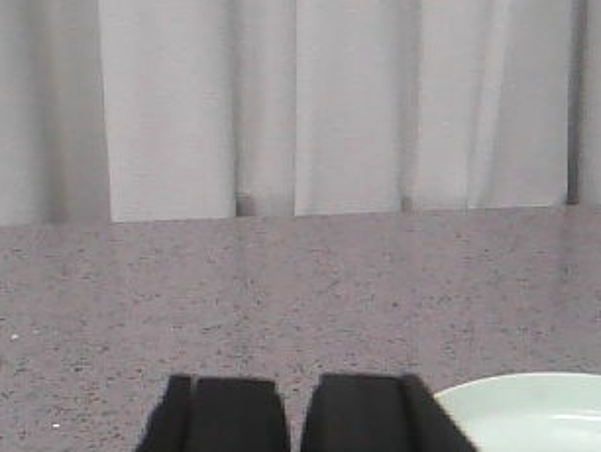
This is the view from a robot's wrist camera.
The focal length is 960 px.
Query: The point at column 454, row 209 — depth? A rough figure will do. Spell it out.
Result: Seventy-five centimetres
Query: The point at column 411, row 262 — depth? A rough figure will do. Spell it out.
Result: Sixty-five centimetres
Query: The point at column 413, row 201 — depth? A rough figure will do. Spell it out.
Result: Seventy-five centimetres
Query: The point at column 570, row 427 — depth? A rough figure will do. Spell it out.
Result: Forty-five centimetres
